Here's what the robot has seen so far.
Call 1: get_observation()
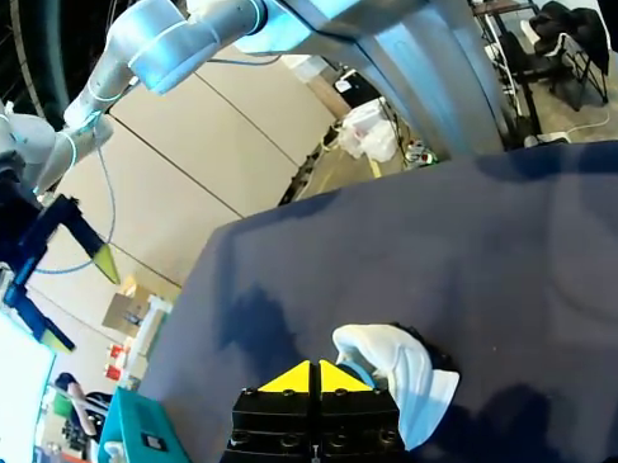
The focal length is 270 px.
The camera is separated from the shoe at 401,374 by 15 centimetres.
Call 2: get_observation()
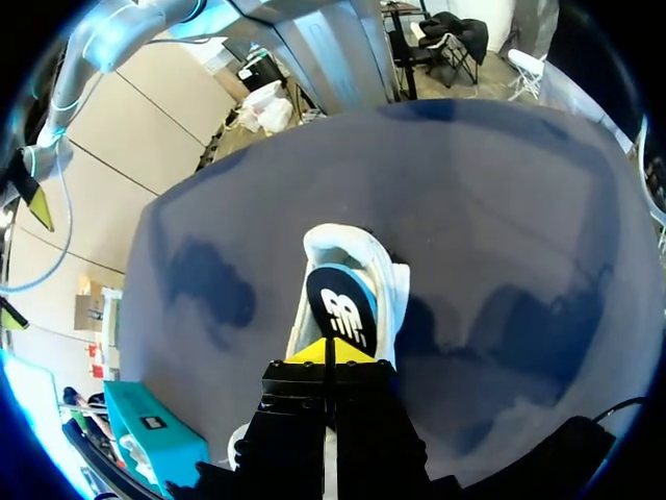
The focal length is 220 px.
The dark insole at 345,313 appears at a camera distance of 16 centimetres.
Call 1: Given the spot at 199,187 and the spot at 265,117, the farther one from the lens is the spot at 265,117.
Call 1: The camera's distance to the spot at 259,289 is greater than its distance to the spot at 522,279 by 33 centimetres.
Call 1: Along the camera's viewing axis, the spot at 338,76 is 244 centimetres out.
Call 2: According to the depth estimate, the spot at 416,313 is 22 centimetres from the camera.
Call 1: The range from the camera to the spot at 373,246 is 39 centimetres.
